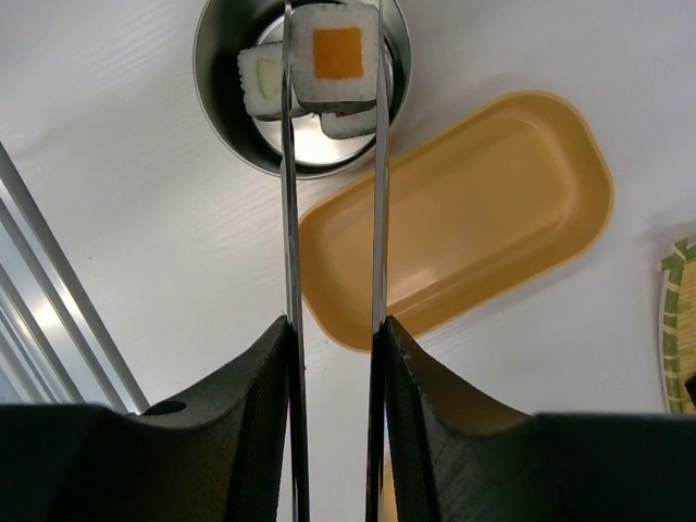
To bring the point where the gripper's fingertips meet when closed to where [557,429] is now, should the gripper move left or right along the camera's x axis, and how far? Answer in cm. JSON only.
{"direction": "right", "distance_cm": 2.0}

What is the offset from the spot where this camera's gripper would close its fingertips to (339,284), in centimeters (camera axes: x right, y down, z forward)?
(-0.2, -0.6, 15.0)

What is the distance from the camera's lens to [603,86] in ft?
0.85

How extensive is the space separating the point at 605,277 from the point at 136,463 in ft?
1.03

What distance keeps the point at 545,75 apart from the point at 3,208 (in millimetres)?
391

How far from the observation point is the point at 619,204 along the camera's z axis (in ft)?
0.90

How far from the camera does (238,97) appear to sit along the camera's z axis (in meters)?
0.26

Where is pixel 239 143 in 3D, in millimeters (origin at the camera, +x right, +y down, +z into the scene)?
(-61, -69, 242)

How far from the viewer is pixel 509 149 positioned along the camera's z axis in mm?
270

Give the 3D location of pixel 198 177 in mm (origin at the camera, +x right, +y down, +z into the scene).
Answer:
(-104, -61, 296)

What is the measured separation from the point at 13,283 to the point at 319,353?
0.24 metres

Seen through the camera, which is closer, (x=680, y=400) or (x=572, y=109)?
(x=572, y=109)

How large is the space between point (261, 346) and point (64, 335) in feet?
0.99

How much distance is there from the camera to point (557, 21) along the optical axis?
255 mm

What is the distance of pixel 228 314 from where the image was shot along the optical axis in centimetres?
31.6

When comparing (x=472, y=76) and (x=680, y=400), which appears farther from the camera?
(x=680, y=400)

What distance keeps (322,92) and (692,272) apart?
0.837 feet

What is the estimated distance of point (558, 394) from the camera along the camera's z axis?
304 millimetres

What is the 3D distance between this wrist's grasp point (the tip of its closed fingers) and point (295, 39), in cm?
11.1

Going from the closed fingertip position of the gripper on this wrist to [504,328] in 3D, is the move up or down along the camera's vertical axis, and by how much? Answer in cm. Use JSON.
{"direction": "down", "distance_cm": 2.5}

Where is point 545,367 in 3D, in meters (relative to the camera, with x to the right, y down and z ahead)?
(0.140, 0.073, 0.301)

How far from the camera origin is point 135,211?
30.6cm

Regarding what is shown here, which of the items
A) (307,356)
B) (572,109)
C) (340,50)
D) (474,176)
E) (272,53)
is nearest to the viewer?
(340,50)

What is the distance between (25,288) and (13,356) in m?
0.06

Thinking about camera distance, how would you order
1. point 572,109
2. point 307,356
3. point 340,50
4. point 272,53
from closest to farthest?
point 340,50 → point 572,109 → point 272,53 → point 307,356

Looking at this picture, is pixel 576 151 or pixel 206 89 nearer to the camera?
pixel 206 89

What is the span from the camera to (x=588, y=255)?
0.925 feet
